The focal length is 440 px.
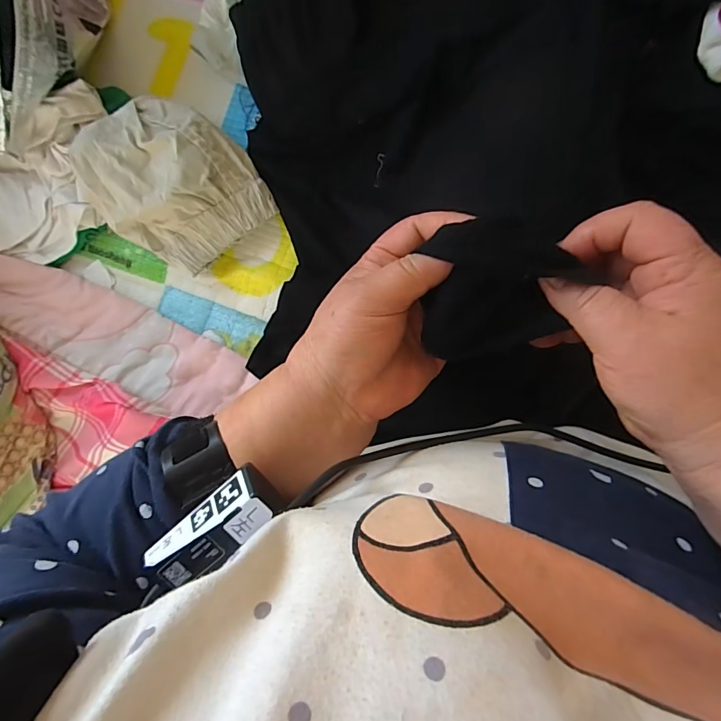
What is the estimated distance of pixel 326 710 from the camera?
0.13 m

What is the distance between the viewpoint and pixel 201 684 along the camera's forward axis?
14.2cm

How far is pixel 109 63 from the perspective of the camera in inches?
22.64

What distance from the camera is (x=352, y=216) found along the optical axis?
0.50m

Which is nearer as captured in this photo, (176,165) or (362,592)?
(362,592)

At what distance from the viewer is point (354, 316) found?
23.3 centimetres

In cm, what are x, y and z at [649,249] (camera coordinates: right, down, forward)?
(13.6, -5.2, 20.6)

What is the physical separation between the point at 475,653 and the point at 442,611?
0.62 inches

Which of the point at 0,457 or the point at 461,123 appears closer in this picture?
the point at 461,123

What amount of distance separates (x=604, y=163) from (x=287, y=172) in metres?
0.33

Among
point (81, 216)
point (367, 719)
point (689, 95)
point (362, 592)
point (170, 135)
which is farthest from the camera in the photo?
point (81, 216)

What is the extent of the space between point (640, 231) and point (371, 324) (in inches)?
5.35

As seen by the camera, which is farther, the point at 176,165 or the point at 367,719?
the point at 176,165

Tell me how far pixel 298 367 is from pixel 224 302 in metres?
0.34

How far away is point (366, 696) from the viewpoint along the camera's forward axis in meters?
0.14

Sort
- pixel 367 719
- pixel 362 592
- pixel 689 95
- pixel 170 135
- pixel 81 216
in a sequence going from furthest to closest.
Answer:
pixel 81 216
pixel 170 135
pixel 689 95
pixel 362 592
pixel 367 719

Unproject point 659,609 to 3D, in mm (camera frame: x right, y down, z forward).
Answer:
(116, 97, 171)

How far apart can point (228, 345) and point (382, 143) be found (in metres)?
0.29

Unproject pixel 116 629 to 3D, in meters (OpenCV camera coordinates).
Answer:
(-0.089, 0.099, 0.161)

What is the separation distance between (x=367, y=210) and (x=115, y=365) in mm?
356

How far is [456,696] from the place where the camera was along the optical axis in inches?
5.34

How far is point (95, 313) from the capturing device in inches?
22.40

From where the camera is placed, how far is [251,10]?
0.47 m
